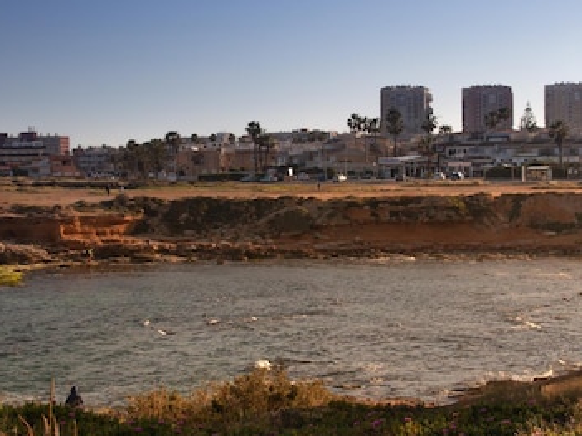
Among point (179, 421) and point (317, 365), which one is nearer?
point (179, 421)

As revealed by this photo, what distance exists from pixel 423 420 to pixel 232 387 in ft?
16.0

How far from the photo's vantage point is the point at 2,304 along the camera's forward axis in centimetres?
3541

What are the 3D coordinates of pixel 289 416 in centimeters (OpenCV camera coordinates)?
(-3, 325, 1353)

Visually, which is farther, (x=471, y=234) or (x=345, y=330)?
(x=471, y=234)

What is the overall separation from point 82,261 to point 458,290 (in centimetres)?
2485

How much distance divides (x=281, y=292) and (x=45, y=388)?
59.7 ft

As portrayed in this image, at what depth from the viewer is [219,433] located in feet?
40.2

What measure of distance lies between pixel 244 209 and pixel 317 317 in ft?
96.1

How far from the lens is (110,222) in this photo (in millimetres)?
56766

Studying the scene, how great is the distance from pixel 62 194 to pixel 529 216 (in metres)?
41.1

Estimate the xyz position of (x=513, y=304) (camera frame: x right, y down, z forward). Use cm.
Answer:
(882, 342, 3261)

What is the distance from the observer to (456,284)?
38.7m

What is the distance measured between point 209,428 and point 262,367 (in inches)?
372

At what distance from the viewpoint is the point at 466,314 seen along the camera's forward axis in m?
30.6

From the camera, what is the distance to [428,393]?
742 inches

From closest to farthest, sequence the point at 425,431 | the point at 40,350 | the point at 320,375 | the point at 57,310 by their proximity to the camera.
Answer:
the point at 425,431 < the point at 320,375 < the point at 40,350 < the point at 57,310

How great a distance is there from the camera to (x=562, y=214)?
175 feet

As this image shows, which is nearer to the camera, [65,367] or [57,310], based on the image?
[65,367]

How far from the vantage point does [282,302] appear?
34.6 metres

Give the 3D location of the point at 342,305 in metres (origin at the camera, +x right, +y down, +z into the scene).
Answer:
(2.10, 3.57, 33.52)

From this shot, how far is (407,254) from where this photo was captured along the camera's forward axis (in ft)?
169

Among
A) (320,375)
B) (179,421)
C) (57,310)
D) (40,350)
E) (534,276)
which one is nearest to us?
(179,421)
